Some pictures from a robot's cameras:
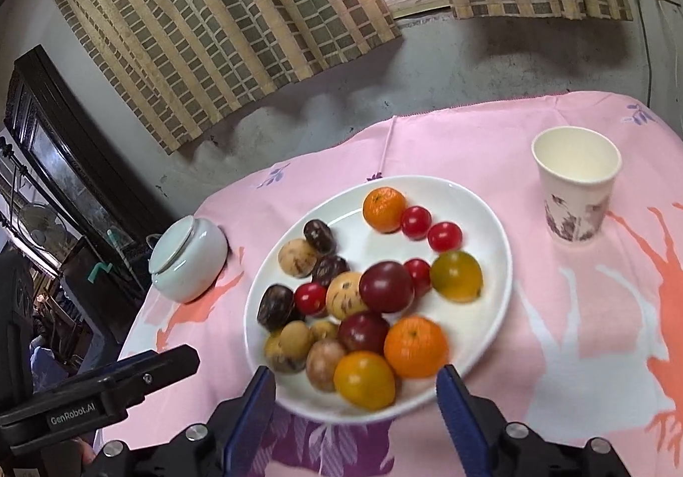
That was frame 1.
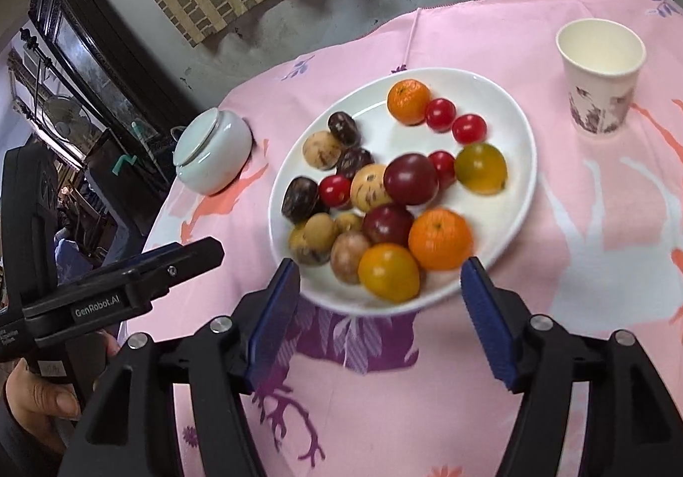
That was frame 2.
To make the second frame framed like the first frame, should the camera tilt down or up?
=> up
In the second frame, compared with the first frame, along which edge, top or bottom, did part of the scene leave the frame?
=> top
